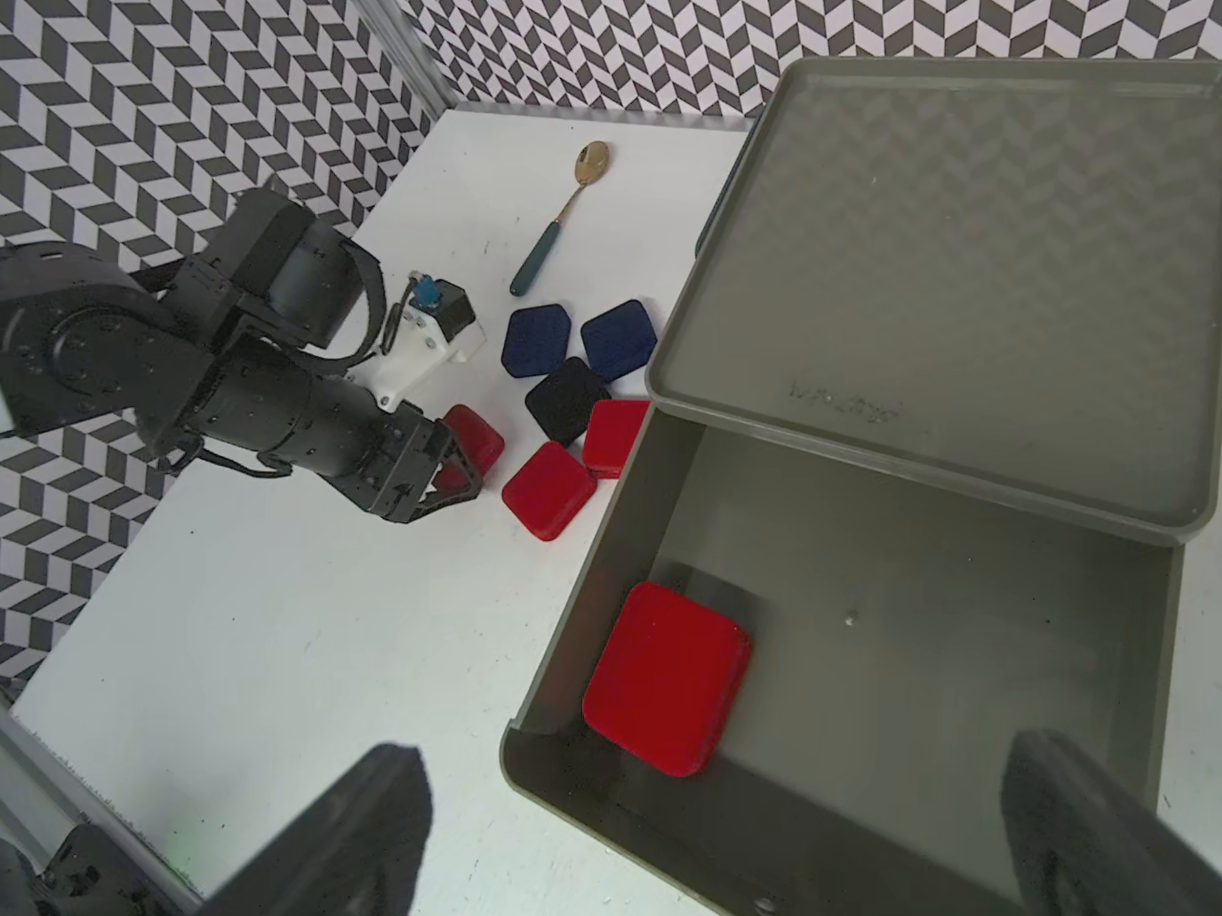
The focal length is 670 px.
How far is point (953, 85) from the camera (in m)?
0.306
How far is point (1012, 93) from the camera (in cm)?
29.6
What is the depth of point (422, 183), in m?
0.753
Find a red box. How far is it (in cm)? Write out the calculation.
Location: (658, 697)
Opposite edges: (603, 653), (729, 709)
Apparent size = √((729 − 603)² + (709 − 653)²) = 138 px
True size ≈ 5.3 cm
Depth = focal length × true size / apparent size = 670 × 5.3 / 138 = 25.7 cm
